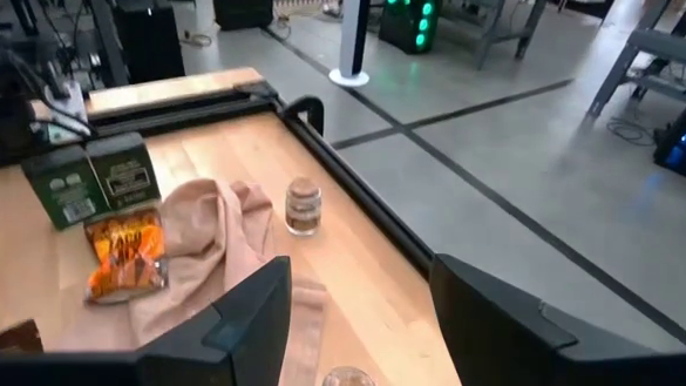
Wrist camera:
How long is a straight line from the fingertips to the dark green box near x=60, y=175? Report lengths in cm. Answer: around 40.8cm
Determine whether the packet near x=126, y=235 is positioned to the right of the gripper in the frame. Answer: nope
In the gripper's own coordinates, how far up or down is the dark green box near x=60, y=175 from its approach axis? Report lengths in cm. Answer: down: 4.9cm
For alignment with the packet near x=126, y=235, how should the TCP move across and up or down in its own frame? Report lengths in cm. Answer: left: 22.3cm; down: 11.3cm
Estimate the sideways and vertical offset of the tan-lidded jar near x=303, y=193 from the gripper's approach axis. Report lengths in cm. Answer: left: 3.2cm; down: 7.3cm
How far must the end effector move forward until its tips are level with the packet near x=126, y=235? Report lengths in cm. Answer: around 27.8cm
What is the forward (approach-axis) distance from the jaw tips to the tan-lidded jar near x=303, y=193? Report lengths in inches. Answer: around 11.9in
